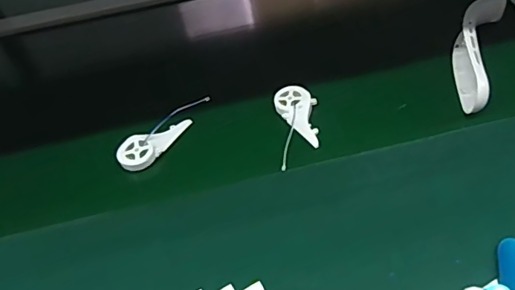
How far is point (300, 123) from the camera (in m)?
0.574
